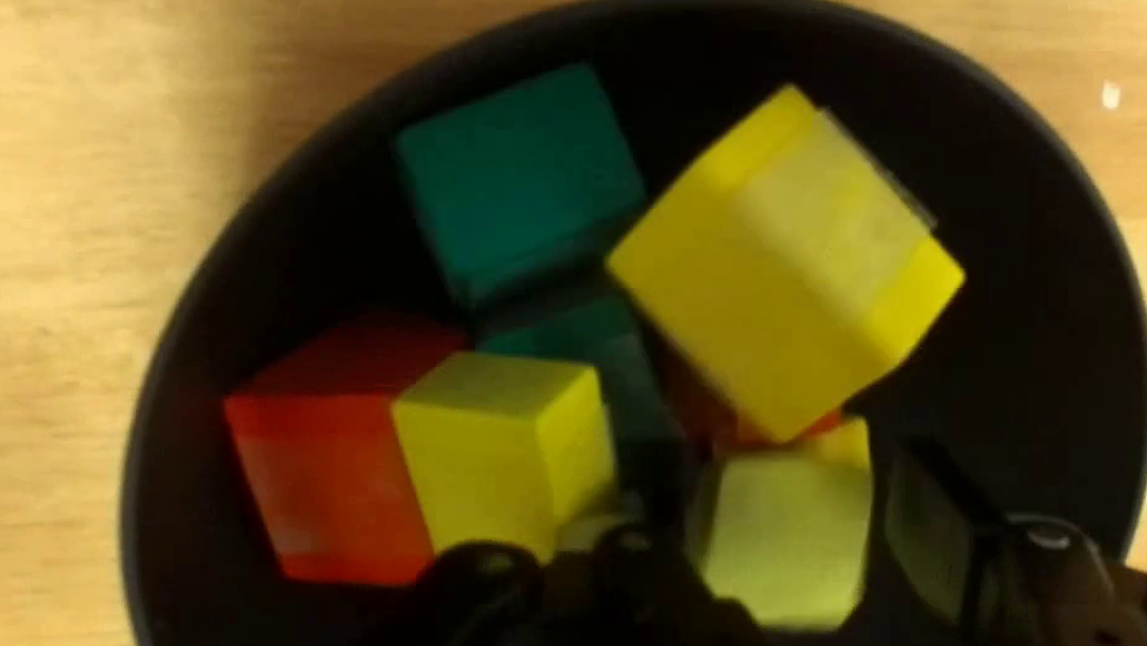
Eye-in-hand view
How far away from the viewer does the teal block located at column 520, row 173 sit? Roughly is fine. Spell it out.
fourteen centimetres
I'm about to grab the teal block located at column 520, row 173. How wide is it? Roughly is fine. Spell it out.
three centimetres
